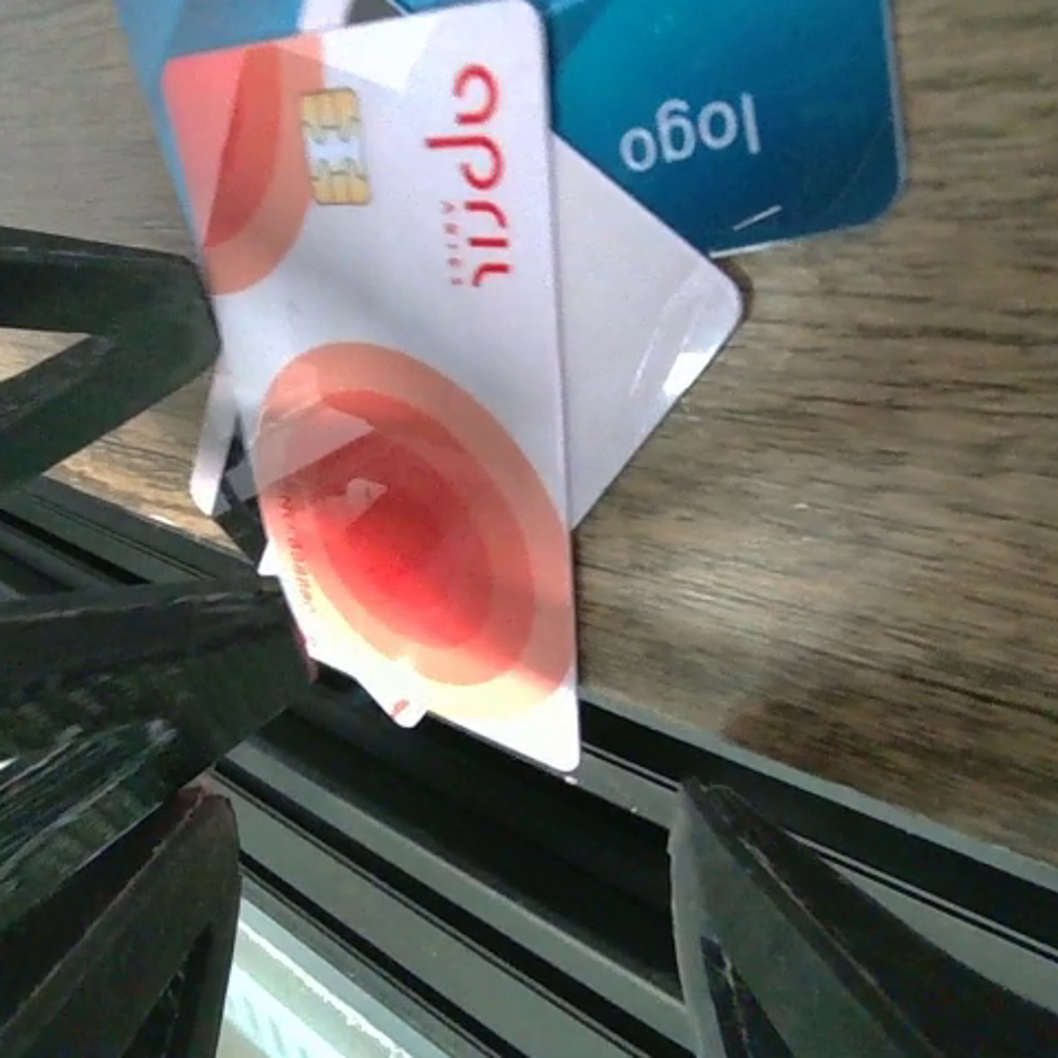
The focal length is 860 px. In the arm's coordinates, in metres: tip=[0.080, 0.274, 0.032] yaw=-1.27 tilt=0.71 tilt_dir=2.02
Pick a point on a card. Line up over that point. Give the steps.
Card: pixel (369, 175)
Where the gripper would land: (561, 739)
Offset right in the picture: about -0.027 m
Offset up in the picture: about 0.065 m
Picture right, in the arm's axes = (cos(yaw), sin(yaw)) = (cos(-1.27), sin(-1.27)) = (0.296, -0.955)
Picture up, in the arm's axes = (-sin(yaw), cos(yaw)) = (0.955, 0.296)
Move = offset right * picture right + offset up * picture up = -0.027 * (0.296, -0.955) + 0.065 * (0.955, 0.296) = (0.054, 0.045) m
Target = tip + move = (0.080, 0.274) + (0.054, 0.045) = (0.134, 0.319) m
Distance to move = sqrt(0.054^2 + 0.045^2) = 0.070 m
Lined up to begin with (within 0.02 m)? 0.070 >= 0.02, so no
